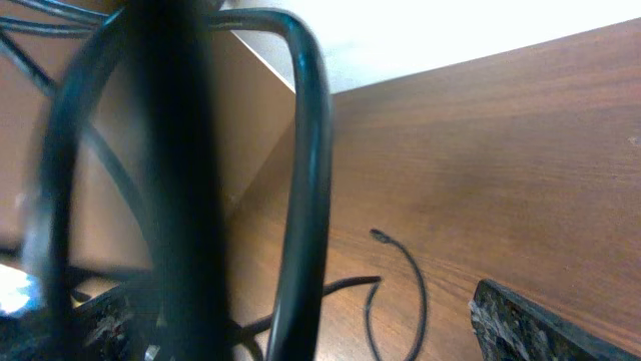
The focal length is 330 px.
**Question:** From where this photo was taken, how far away is the spot at (126, 245)? Roughly is fine.
**Answer:** approx. 88 centimeters

**Question:** Length of the straight line joining the spot at (584, 337) and the spot at (477, 32)? Roughly is fine.
**Answer:** approx. 60 centimeters

**Question:** Depth reading at the spot at (276, 149)? Roughly is fine.
**Answer:** approx. 106 centimeters

